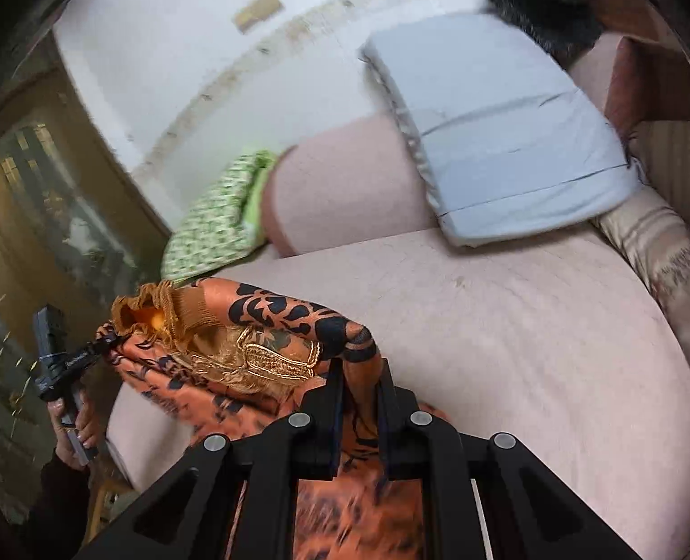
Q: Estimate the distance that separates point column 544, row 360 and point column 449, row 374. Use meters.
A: 0.117
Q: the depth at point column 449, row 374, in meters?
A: 0.296
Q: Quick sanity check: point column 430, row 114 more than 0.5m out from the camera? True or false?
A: false
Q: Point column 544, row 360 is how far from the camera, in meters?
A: 0.240
